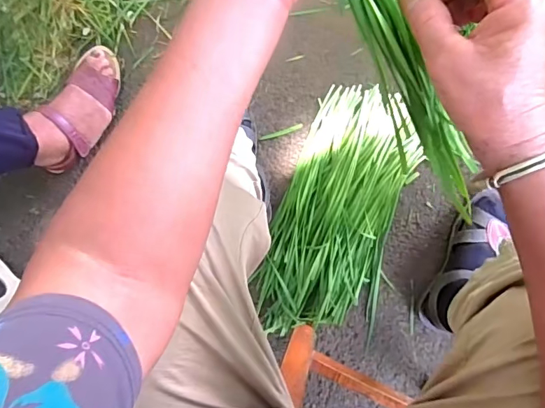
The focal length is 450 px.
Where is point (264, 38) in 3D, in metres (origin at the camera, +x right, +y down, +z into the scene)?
(-0.005, -0.107, 0.289)

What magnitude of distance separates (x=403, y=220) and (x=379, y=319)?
17.4cm

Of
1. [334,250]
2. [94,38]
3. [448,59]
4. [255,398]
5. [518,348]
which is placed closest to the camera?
[448,59]

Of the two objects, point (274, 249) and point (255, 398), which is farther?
point (274, 249)

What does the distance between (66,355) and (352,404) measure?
0.658m

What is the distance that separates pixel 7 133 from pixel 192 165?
0.496 meters

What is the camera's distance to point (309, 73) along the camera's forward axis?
76.2 centimetres

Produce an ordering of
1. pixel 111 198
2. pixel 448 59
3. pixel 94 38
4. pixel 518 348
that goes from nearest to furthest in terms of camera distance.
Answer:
pixel 448 59 < pixel 111 198 < pixel 518 348 < pixel 94 38

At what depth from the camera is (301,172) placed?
740mm

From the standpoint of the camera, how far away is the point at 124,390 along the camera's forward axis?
0.245 metres

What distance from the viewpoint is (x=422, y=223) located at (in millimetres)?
739

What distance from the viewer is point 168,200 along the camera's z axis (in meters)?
0.273

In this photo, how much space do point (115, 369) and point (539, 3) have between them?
28.7cm

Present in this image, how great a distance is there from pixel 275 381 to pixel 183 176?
0.235 metres

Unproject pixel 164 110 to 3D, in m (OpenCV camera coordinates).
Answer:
(-0.065, -0.057, 0.273)

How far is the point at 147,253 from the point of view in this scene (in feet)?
0.900

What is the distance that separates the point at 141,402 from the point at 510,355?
0.286 m

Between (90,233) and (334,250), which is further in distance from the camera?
(334,250)

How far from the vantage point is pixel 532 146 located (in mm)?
243

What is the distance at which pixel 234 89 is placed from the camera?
0.284 metres

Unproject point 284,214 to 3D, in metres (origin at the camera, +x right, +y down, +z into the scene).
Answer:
(0.020, 0.017, 0.760)

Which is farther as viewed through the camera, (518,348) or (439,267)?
(439,267)

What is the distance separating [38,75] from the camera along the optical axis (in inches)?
32.13
